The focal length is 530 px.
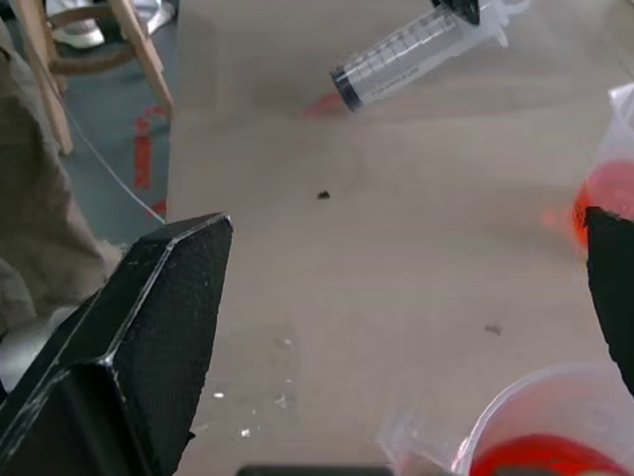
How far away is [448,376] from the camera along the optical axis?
0.252m

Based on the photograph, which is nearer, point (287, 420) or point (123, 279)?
point (123, 279)

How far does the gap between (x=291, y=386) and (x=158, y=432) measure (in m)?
0.189

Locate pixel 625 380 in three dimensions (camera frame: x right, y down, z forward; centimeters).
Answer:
(5.0, 2.3, 8.4)

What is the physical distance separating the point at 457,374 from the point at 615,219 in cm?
18.0

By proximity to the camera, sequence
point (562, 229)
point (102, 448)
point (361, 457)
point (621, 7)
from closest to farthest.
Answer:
point (102, 448)
point (361, 457)
point (562, 229)
point (621, 7)

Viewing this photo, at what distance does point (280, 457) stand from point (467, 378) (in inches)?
3.63

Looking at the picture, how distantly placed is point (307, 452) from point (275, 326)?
0.213 ft

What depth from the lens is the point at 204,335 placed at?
8.8cm

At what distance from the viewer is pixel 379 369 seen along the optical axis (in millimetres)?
257

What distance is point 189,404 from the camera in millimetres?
81

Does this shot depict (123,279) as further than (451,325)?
No

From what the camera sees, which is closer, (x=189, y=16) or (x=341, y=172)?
(x=341, y=172)

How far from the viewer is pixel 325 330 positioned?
0.272 metres

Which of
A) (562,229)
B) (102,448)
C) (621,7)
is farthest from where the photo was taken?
(621,7)

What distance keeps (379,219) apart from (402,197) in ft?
0.072

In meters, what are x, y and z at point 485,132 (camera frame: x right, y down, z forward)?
(0.116, -0.073, 0.354)

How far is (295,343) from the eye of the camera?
269mm

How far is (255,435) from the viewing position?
0.242 metres

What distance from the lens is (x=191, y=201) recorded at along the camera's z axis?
0.329 m

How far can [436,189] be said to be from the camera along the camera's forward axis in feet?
1.067

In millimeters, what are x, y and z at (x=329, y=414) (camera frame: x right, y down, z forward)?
(6, 80, 245)
